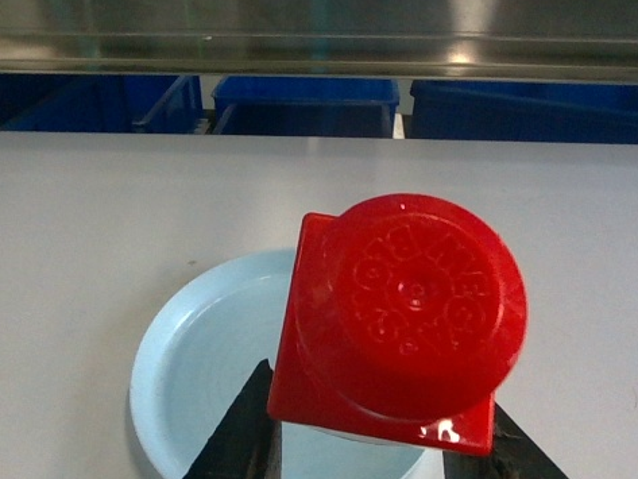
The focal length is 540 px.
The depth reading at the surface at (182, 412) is 11.9 in.
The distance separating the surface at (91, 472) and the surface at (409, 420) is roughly 10.8 in.
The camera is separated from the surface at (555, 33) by 16.1 in.
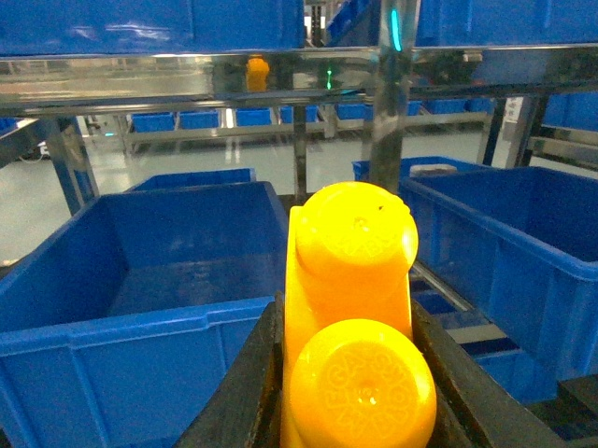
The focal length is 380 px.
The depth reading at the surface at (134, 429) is 15.9 in.
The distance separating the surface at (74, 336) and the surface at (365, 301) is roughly 14.0 in.
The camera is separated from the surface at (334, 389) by 2.5 in.
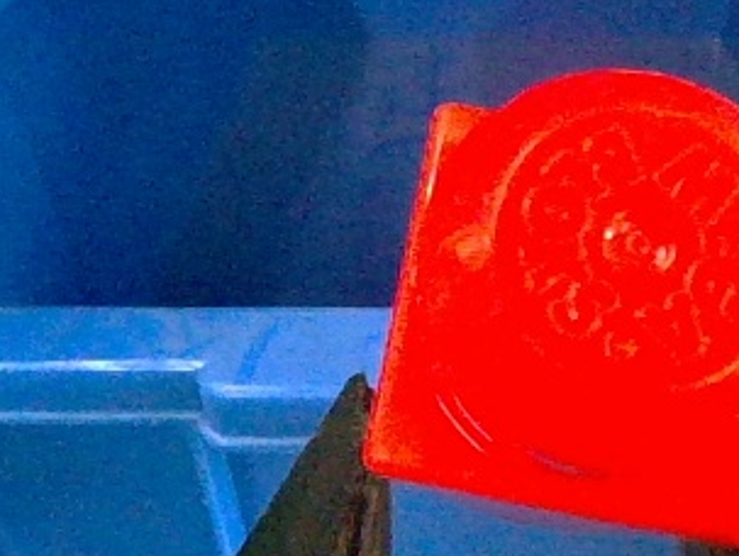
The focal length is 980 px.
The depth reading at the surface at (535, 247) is 2.7 in.
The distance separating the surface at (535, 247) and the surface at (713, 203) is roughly 0.5 in.
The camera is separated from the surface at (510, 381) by 2.7 in.
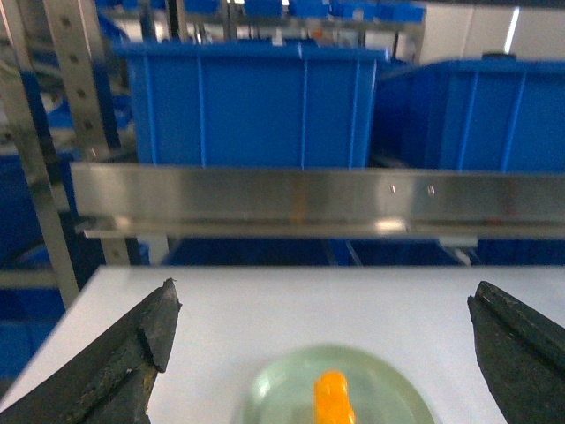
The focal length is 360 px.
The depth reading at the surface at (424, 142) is 21.2 in.
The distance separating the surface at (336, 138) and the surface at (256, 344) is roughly 11.2 in.
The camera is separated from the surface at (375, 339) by 17.8 in.
